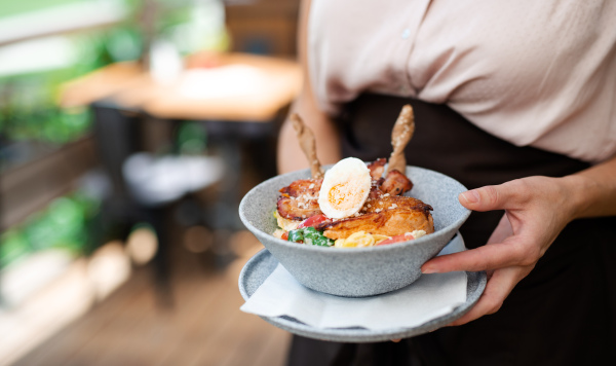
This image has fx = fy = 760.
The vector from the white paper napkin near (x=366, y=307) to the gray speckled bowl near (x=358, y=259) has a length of 53 mm.
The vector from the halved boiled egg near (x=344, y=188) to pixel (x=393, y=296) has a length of 112 mm.
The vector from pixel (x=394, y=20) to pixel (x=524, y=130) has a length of 179 mm.
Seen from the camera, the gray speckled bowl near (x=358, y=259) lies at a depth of 627 mm.
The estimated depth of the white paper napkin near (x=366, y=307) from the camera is 655 mm.
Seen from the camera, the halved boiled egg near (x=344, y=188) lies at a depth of 714 mm.
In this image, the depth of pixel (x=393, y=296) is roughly 671 mm.
